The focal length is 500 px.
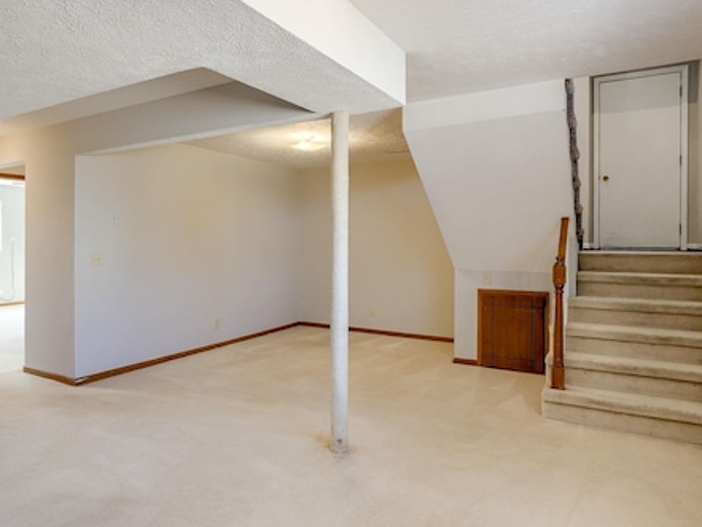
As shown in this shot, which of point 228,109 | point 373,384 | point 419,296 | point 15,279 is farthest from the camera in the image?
point 15,279

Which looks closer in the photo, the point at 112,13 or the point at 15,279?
the point at 112,13

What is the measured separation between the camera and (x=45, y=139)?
452 cm

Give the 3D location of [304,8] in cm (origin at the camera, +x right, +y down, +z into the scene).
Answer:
(-19, -104, 201)

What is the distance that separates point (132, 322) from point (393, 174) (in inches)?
148

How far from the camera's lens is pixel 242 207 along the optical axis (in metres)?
6.30

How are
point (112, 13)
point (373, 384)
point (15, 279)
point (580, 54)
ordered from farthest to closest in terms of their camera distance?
point (15, 279), point (373, 384), point (580, 54), point (112, 13)

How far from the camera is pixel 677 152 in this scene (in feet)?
17.0

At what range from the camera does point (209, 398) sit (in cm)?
400

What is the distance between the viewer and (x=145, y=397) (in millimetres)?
4000

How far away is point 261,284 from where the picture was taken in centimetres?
671

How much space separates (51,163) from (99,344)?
176cm

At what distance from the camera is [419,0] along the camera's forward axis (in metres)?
2.28

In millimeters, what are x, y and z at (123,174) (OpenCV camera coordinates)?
(-2227, -871, 4708)

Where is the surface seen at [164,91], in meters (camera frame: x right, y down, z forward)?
(-1.40, -1.29, 3.62)

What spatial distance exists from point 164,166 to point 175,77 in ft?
6.69

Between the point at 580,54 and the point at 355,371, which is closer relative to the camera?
the point at 580,54

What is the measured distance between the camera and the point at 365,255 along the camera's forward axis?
6998mm

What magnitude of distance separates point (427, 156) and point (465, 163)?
0.99 ft

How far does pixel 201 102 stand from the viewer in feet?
11.9

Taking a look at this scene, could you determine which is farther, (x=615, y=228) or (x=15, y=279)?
(x=15, y=279)

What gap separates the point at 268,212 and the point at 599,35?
479cm

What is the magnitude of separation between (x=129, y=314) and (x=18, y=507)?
264cm
